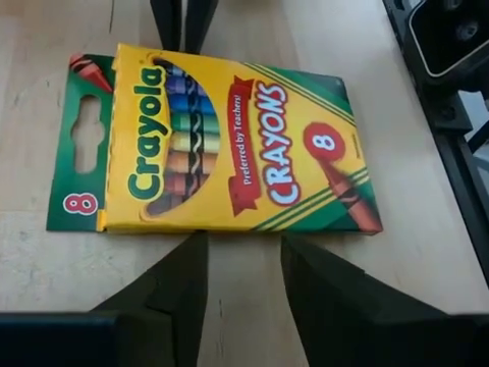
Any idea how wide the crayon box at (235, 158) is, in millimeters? Around 93 mm.
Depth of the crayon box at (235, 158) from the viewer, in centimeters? Around 11.3 cm.
